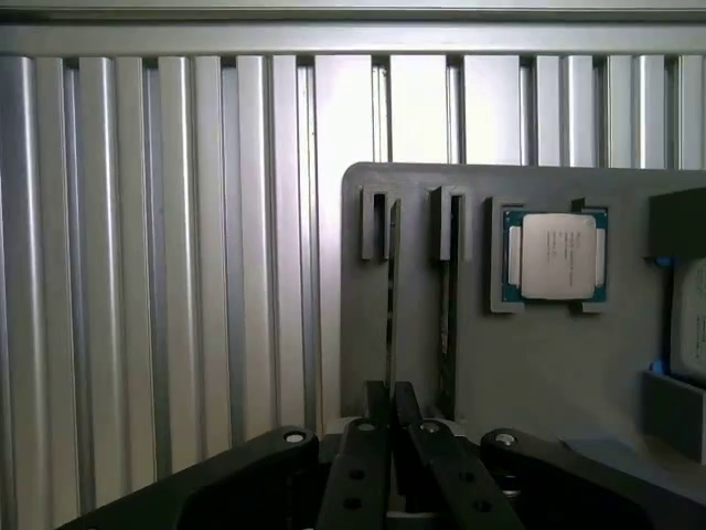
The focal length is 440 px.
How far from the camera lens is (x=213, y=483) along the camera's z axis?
0.272ft

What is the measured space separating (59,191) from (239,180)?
0.305ft

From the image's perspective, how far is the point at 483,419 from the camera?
0.223 metres

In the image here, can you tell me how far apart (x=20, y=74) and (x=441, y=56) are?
0.218 metres

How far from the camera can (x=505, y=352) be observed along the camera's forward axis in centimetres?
22.3

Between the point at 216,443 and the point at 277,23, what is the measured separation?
0.222 m

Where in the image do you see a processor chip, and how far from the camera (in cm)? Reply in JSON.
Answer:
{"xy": [552, 255], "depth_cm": 21.0}

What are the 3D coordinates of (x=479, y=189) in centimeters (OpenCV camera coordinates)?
(6.5, -4.1, 22.2)

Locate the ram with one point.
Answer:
(392, 299)

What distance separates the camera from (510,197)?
213 mm

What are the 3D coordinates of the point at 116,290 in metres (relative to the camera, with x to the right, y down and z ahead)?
(-0.122, 0.011, 0.223)

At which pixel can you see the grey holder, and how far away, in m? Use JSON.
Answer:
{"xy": [528, 364], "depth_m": 0.224}

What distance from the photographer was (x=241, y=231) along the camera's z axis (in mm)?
228

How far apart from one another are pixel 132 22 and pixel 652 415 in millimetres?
336

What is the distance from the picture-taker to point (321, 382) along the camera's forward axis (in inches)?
8.93

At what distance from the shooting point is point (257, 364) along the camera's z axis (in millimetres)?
226

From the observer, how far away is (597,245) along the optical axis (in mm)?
213
